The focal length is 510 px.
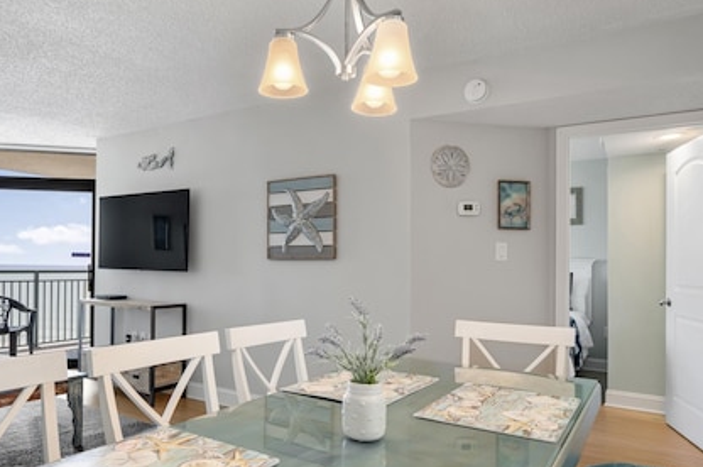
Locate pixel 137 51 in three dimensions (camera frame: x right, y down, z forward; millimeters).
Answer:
(-1223, -1029, 2880)

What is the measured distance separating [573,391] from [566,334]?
0.50 metres

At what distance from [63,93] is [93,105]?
31cm

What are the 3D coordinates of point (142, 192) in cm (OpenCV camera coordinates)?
(-193, -38, 459)

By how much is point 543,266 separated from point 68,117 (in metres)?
3.84

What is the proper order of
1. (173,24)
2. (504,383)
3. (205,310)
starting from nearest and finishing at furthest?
(504,383), (173,24), (205,310)

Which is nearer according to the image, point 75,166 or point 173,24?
point 173,24

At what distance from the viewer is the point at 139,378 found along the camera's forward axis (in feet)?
13.2

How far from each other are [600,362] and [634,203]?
1697mm

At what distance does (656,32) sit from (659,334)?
2344 millimetres

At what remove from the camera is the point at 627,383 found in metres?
4.15

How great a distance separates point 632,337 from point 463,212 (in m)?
1.88

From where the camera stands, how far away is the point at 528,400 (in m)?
1.61

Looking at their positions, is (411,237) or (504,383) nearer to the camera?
(504,383)

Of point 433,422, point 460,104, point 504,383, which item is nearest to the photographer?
point 433,422

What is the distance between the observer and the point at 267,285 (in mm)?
3832

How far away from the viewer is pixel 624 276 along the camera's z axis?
4267 millimetres

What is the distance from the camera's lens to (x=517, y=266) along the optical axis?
11.4ft

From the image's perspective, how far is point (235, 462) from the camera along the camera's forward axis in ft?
3.40

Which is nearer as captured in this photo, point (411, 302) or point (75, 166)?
point (411, 302)

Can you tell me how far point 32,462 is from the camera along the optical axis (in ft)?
8.72

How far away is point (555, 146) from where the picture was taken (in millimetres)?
3521

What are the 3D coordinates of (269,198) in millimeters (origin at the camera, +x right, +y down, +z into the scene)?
(-631, -255, 3854)
